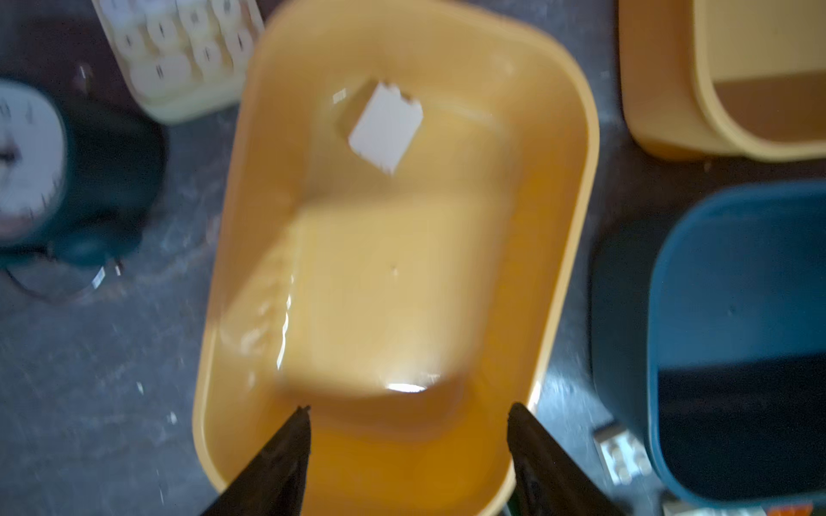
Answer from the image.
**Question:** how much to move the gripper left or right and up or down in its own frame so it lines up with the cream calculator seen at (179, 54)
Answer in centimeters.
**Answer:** 12.5 cm left, then 10.9 cm up

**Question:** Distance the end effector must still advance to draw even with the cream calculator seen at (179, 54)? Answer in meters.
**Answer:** approx. 0.124 m

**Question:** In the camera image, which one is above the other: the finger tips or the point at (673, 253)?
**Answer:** the point at (673, 253)

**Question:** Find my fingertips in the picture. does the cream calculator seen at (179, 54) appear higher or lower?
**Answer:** higher

